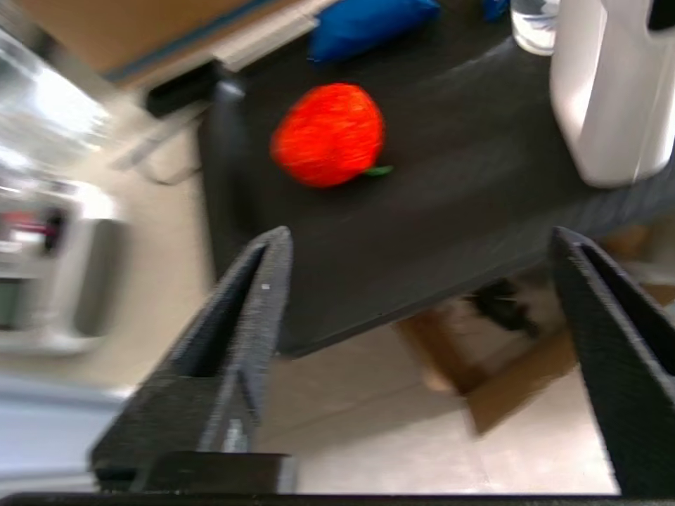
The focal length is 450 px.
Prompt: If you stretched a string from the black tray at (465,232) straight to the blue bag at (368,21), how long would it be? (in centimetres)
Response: 19.6 centimetres

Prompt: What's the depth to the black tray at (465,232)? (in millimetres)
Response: 313 millimetres

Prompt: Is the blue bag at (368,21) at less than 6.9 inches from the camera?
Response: nope

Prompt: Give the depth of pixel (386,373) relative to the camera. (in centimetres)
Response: 118.8 centimetres

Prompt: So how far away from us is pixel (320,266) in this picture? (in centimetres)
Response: 35.4 centimetres

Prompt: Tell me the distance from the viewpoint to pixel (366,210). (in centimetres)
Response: 35.4 centimetres

